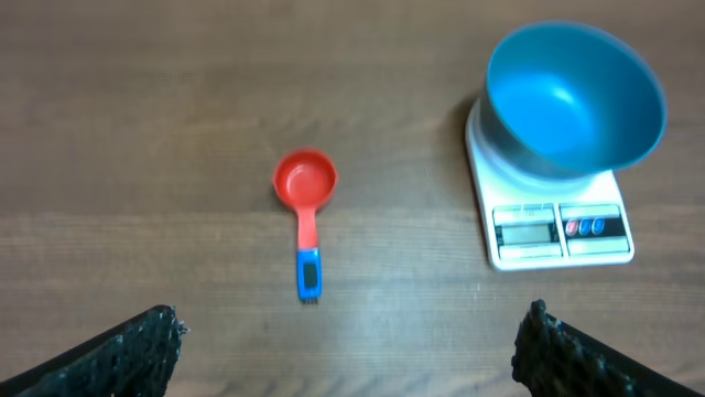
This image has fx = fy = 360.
I'm aiming for the bright blue bowl at (574,110): left or right from here?
Answer: right
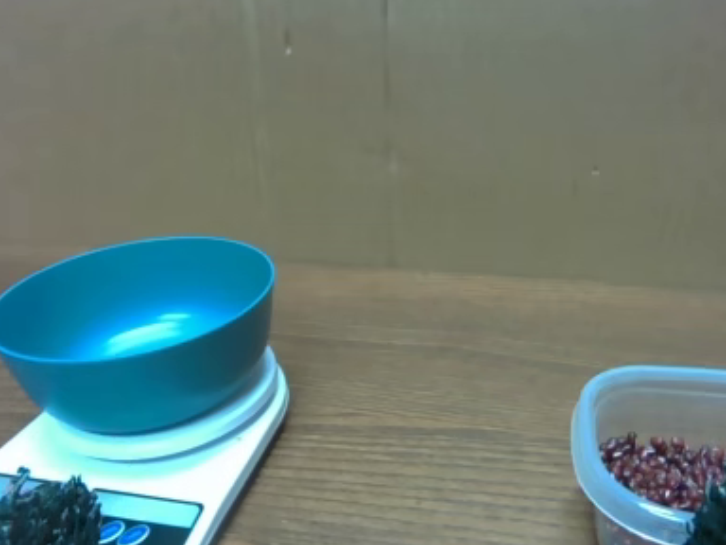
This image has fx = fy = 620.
I'm aiming for the white scale at (169,475): left or right from here?
Answer: left
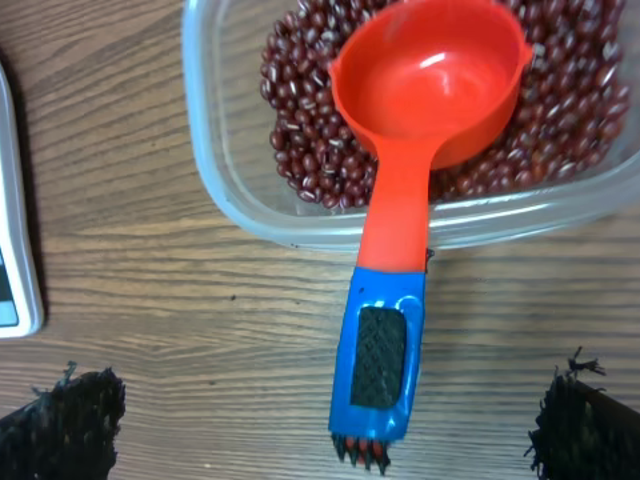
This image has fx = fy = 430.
I'm aiming for the orange scoop at (430,64): left or right from here?
Answer: right
